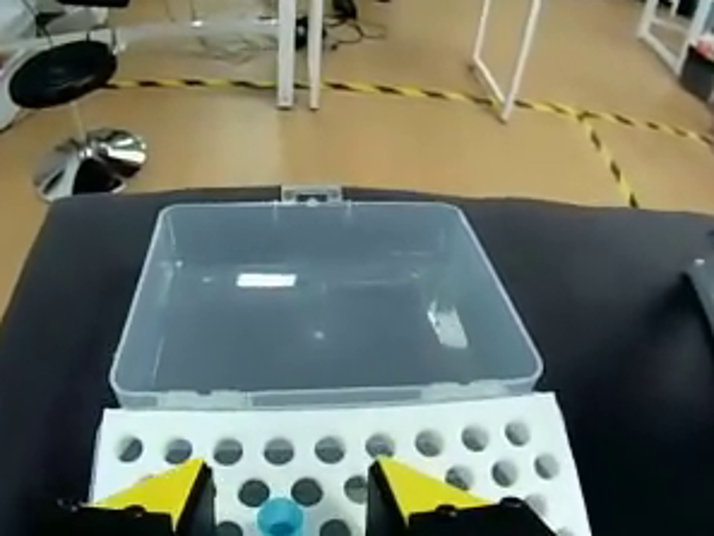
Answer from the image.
Range to point (x=42, y=188)? In m, please. Number only. -> 1.3
Compute the depth of point (x=366, y=63) in camera coordinates. In m, please. Number only. -> 2.0
Looking at this photo, what's the depth of point (x=325, y=162)? In m, please. Number only. -> 1.5
Guess how far point (x=655, y=376) is from the lens. In m, please. Number only. -> 0.2
Report the depth value at point (x=6, y=227). In m, please. Number only. -> 1.2
